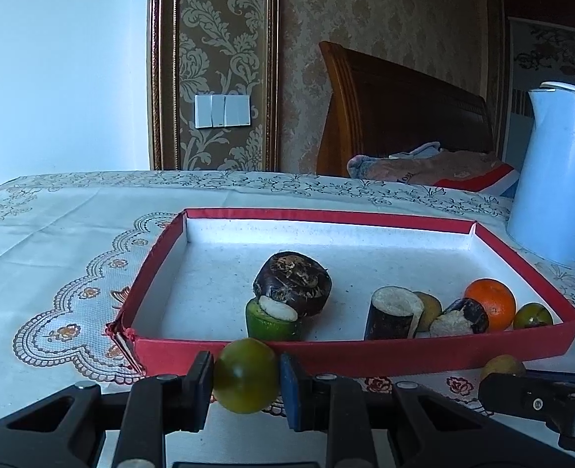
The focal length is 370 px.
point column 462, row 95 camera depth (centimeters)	201.4
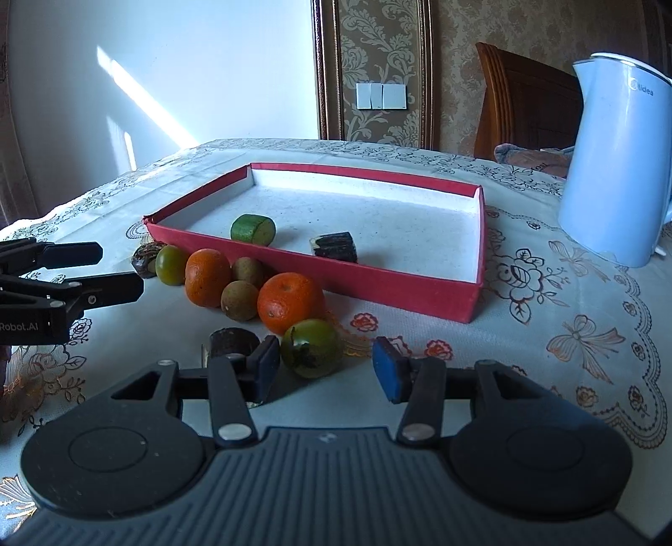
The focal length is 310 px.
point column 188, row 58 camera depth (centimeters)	79.3
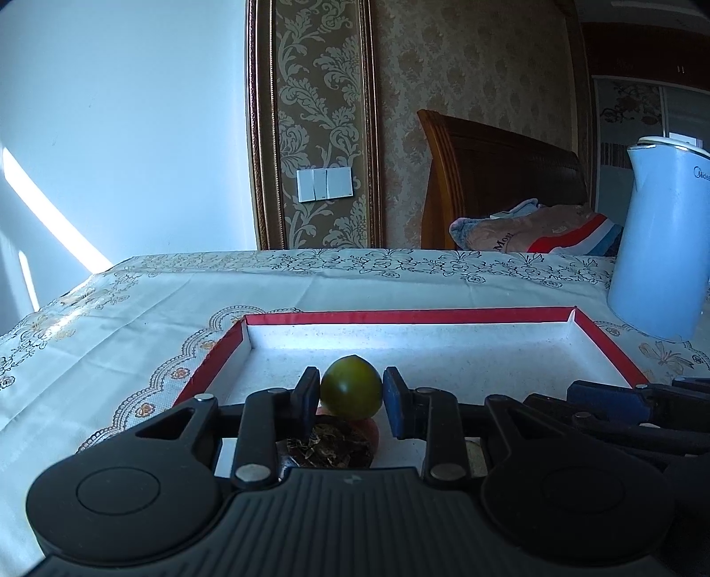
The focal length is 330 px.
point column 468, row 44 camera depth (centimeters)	112.2
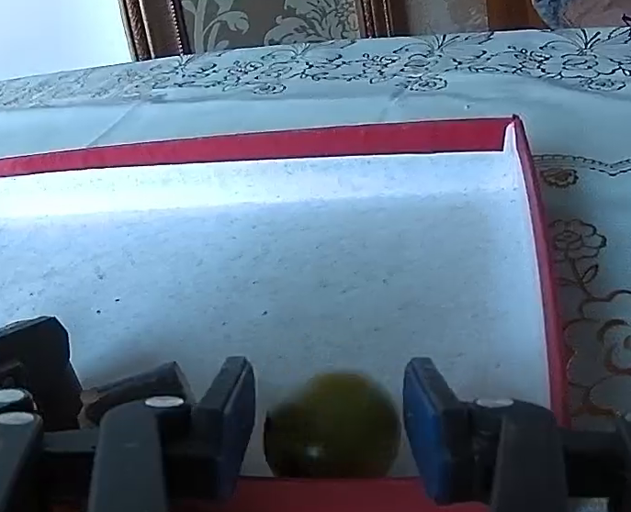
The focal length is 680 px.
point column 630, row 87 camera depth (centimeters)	39.3
